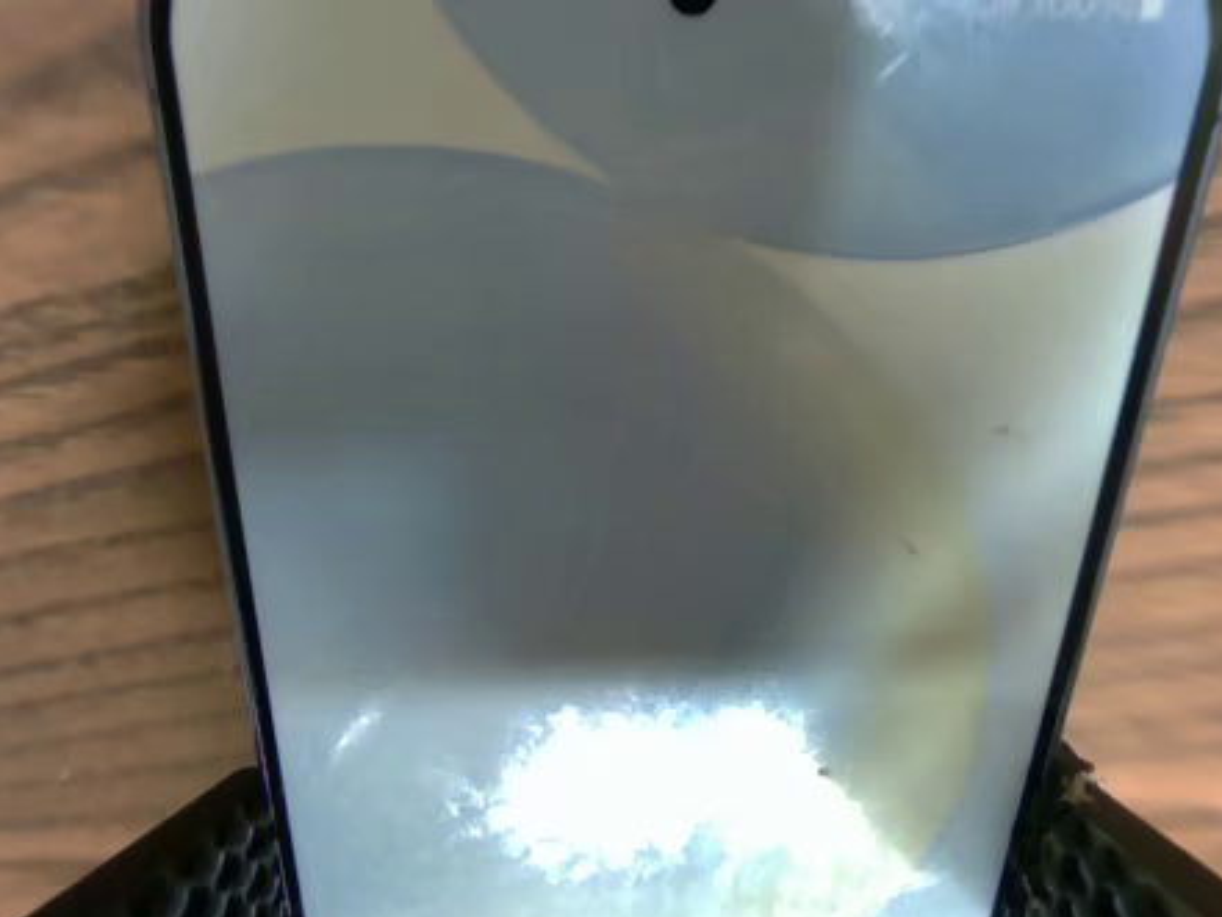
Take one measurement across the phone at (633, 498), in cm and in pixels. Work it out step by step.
Real size ≈ 7.8 cm
Edge pixels: (217, 498), (1120, 498)
Apparent size = 1120 - 217 = 903 px
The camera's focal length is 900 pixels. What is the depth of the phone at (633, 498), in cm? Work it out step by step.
Distance from the camera = focal length × real size / apparent size = 900 × 7.8 / 903 = 7.8 cm
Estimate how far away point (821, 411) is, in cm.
7.4
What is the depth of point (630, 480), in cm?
7.6
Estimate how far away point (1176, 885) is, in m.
0.066
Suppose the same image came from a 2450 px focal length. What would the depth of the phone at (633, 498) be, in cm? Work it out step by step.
Distance from the camera = focal length × real size / apparent size = 2450 × 7.8 / 903 = 21.2 cm
